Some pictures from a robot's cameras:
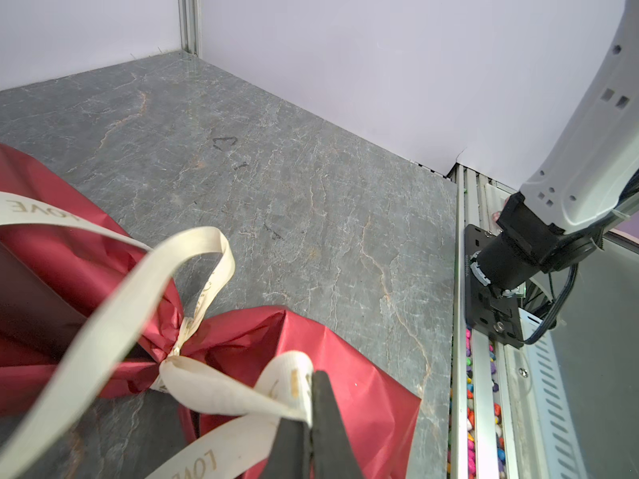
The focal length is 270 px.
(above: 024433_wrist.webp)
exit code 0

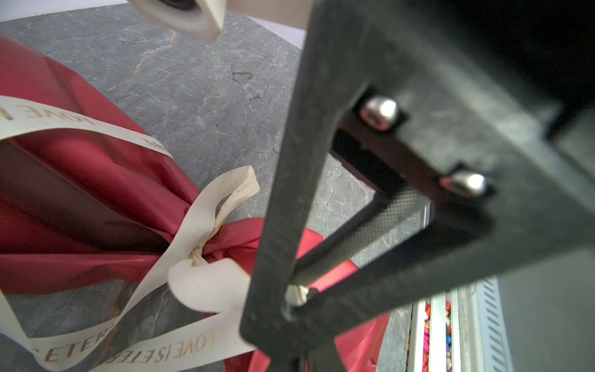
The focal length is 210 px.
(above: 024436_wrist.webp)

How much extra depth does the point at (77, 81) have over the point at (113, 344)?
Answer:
3.3cm
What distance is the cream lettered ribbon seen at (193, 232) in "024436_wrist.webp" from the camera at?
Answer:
17.6cm
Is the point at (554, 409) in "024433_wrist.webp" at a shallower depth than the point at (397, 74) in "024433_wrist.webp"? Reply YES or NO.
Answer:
YES
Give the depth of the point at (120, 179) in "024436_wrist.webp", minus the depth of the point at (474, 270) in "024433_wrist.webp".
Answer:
-24.2cm
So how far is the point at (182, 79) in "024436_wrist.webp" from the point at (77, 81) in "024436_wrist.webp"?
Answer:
17.9cm
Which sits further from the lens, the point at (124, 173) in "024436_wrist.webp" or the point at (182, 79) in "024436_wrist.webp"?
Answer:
the point at (182, 79) in "024436_wrist.webp"
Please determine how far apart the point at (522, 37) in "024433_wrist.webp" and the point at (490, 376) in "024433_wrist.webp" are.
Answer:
52.9cm
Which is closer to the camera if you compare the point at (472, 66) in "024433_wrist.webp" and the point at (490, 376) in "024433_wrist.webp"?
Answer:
the point at (490, 376) in "024433_wrist.webp"
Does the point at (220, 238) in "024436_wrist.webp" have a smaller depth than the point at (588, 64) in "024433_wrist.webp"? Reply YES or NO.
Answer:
YES
